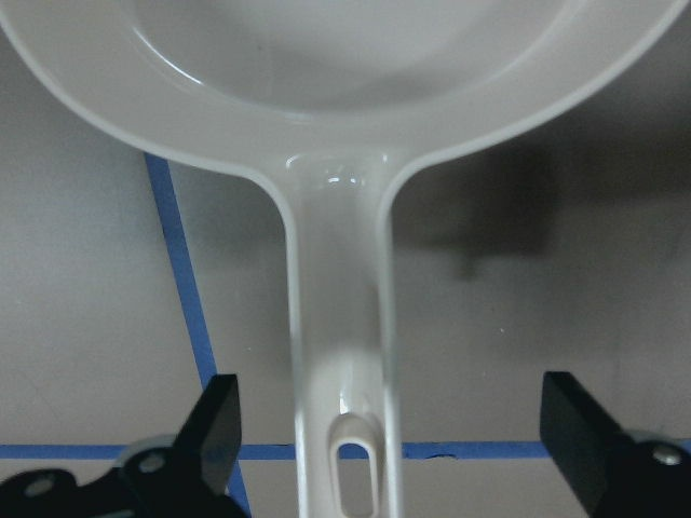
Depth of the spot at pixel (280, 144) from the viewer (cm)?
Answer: Close to 17.3 cm.
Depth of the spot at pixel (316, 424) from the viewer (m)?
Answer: I'd estimate 0.164 m.
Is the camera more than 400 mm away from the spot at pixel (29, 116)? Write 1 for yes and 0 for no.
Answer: 0
